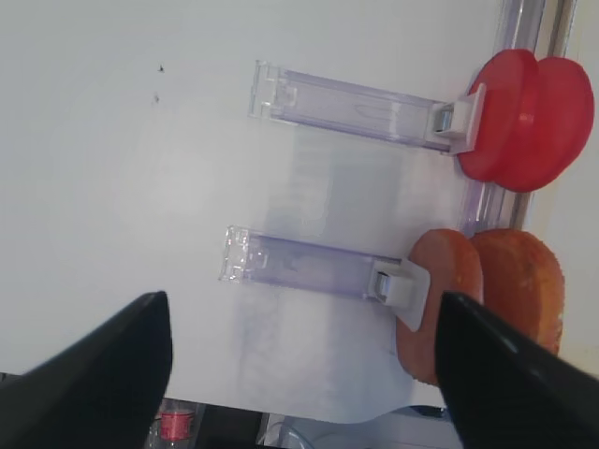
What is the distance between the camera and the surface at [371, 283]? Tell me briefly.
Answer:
From where the picture was taken, the surface at [371, 283] is about 32.8 cm away.
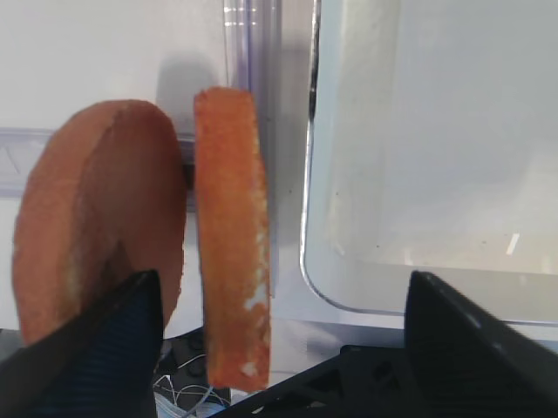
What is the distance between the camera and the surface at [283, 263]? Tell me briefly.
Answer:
From where the picture was taken, the surface at [283, 263] is about 21.6 cm away.
